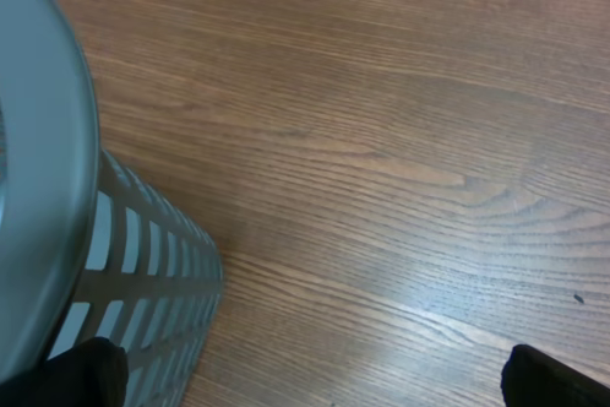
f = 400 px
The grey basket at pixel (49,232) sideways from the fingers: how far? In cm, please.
left: 5.2 centimetres
